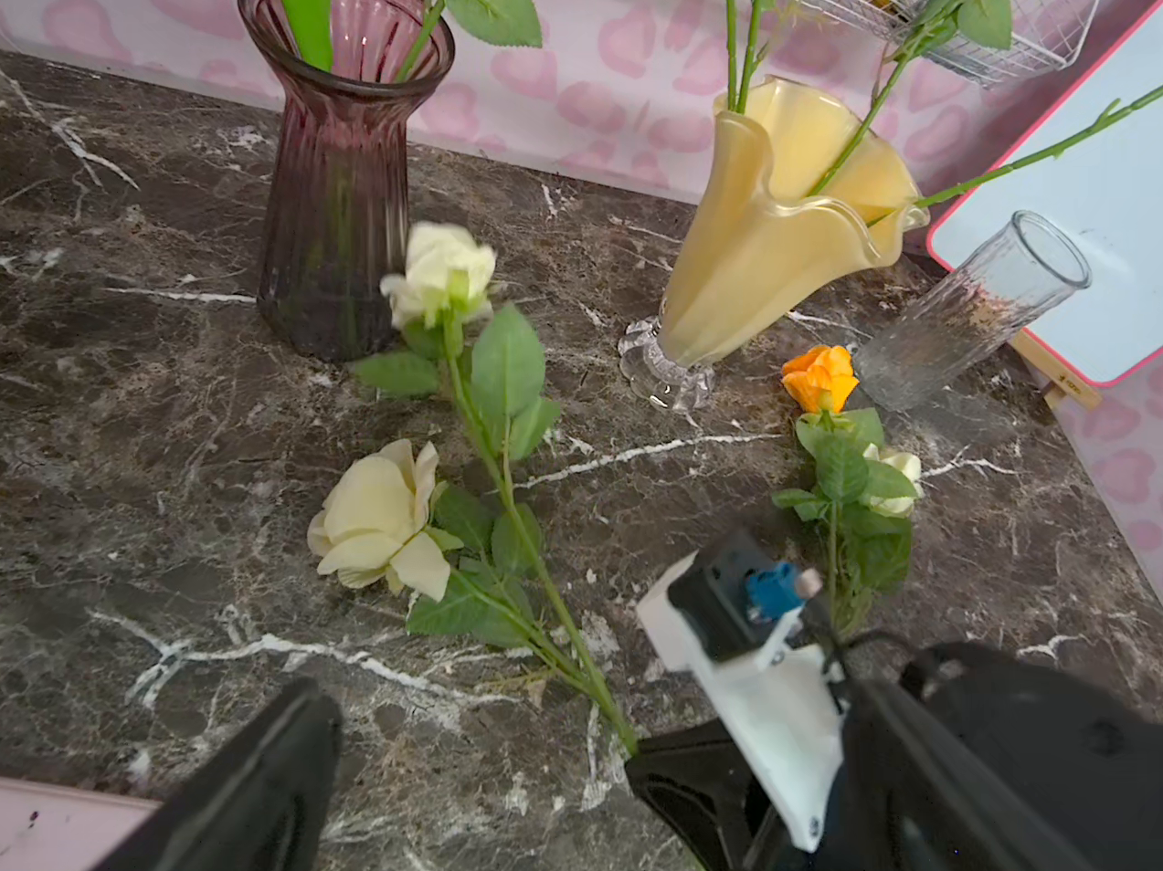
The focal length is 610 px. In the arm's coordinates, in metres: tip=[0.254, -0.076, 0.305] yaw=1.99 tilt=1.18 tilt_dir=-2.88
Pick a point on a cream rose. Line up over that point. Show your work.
Cream rose: pixel (370, 541)
Going straight down, the gripper lands at: (388, 835)
Gap right in the picture ≈ -0.038 m
Gap up in the picture ≈ 0.118 m
Picture right, in the arm's axes = (cos(yaw), sin(yaw)) = (cos(1.99), sin(1.99)) = (-0.407, 0.913)
Picture up, in the arm's axes = (-sin(yaw), cos(yaw)) = (-0.913, -0.407)
Move = gap right × picture right + gap up × picture up = -0.038 × (-0.407, 0.913) + 0.118 × (-0.913, -0.407) = (-0.092, -0.083) m
New position = tip + move = (0.254, -0.076) + (-0.092, -0.083) = (0.162, -0.159) m
Length of the move = √((-0.092)² + (-0.083)²) = 0.124 m
Lined up to begin with (within 0.02 m)? 0.124 ≥ 0.02, so no
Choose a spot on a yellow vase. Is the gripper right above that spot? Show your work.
Yellow vase: pixel (772, 241)
Going straight down, the gripper lands at: (388, 835)
Gap right in the picture ≈ 0.150 m
Gap up in the picture ≈ 0.260 m
Picture right, in the arm's axes = (cos(yaw), sin(yaw)) = (cos(1.99), sin(1.99)) = (-0.407, 0.913)
Picture up, in the arm's axes = (-sin(yaw), cos(yaw)) = (-0.913, -0.407)
Move = gap right × picture right + gap up × picture up = 0.150 × (-0.407, 0.913) + 0.260 × (-0.913, -0.407) = (-0.298, 0.031) m
New position = tip + move = (0.254, -0.076) + (-0.298, 0.031) = (-0.044, -0.045) m
Length of the move = √((-0.298)² + 0.031²) = 0.300 m
Lined up (within 0.02 m)? 0.300 ≥ 0.02, so no
